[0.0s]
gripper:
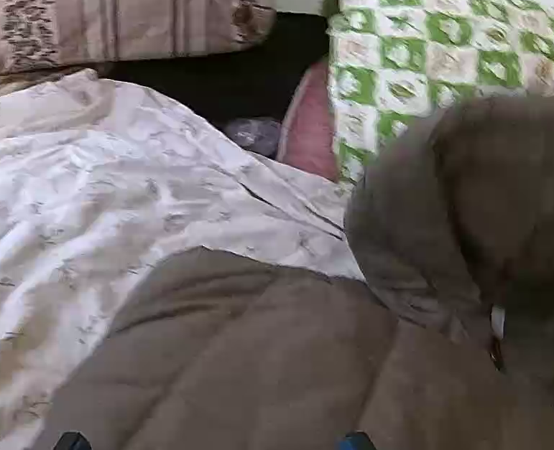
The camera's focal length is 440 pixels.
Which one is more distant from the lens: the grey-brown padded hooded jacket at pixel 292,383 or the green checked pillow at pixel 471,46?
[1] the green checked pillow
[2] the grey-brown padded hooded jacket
[1] the green checked pillow

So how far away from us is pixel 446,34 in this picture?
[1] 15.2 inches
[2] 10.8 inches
[1] 15.2 inches

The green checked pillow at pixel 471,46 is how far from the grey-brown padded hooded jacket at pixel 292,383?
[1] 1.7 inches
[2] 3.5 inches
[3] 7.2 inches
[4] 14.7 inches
[4] 14.7 inches

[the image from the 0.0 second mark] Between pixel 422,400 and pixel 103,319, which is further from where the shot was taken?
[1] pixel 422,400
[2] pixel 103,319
[2] pixel 103,319

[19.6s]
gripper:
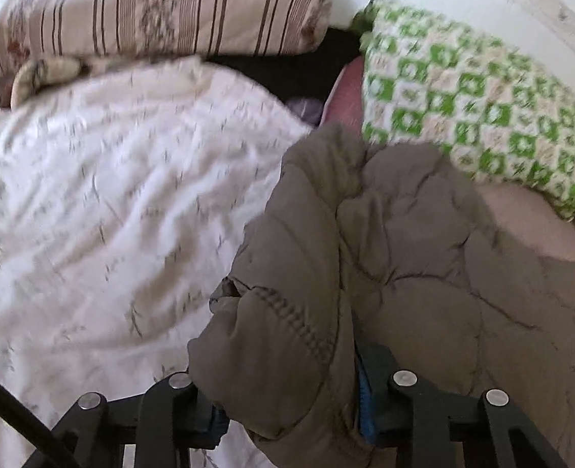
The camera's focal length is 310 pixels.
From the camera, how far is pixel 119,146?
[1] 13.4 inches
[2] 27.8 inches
[1] 13.4 inches

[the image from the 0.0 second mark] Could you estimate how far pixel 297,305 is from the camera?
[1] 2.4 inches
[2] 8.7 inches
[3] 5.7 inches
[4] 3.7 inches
[2] 8.7 inches

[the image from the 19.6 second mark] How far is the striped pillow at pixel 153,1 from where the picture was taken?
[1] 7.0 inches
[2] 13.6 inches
[2] 13.6 inches

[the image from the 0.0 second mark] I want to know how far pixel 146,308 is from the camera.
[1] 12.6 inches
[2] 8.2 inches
[2] 8.2 inches

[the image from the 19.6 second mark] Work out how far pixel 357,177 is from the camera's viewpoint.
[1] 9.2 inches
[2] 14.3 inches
[1] 9.2 inches

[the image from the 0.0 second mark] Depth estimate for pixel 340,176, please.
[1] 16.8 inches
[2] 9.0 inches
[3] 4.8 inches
[1] 16.8 inches

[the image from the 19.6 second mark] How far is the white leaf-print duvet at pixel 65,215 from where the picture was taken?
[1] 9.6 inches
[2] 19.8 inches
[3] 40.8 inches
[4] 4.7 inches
[1] 9.6 inches

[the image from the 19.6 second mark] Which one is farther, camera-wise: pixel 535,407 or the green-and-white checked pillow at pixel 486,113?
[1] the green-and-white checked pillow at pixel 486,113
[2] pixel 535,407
[1] the green-and-white checked pillow at pixel 486,113

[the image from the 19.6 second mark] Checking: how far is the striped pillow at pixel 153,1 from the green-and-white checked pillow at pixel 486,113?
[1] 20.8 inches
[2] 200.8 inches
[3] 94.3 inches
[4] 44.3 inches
[1] 20.8 inches

